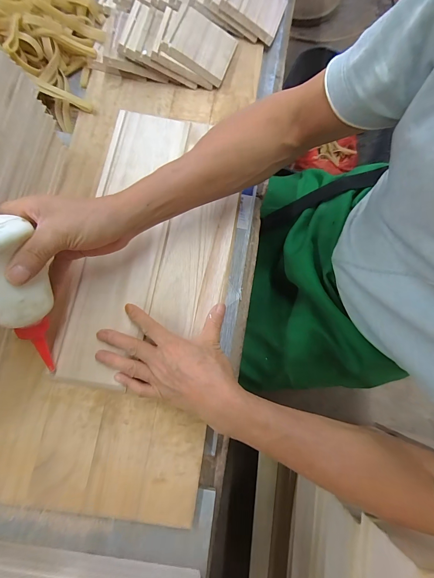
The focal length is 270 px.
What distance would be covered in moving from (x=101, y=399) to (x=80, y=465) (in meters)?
0.075

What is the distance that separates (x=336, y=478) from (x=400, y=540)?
7.9 centimetres

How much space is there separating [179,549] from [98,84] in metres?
0.629

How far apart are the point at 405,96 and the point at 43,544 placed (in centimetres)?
55.1

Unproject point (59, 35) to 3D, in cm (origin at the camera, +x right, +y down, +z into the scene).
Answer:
(-22.6, -36.5, 39.4)

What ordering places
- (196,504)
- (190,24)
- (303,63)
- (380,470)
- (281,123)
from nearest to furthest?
(380,470)
(281,123)
(196,504)
(190,24)
(303,63)

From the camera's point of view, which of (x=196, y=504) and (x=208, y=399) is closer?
(x=208, y=399)

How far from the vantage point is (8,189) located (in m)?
0.313

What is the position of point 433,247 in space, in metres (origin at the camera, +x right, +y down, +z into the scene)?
(0.165, -0.031, 0.209)

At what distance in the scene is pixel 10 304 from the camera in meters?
0.238

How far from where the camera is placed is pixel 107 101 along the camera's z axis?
0.410 metres

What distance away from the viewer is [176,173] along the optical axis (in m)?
0.279

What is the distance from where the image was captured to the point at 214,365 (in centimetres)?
28.2

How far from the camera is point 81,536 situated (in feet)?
1.000

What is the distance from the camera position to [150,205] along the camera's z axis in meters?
0.275

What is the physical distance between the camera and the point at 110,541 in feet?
0.995

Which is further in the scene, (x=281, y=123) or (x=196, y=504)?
(x=196, y=504)

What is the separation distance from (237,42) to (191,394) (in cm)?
52.7

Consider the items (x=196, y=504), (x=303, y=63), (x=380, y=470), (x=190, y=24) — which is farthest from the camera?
(x=303, y=63)

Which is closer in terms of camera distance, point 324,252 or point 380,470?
point 380,470

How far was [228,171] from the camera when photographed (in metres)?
0.297

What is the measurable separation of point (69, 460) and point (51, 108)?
507mm

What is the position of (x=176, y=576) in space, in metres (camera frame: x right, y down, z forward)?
(-0.043, 0.303, 0.289)
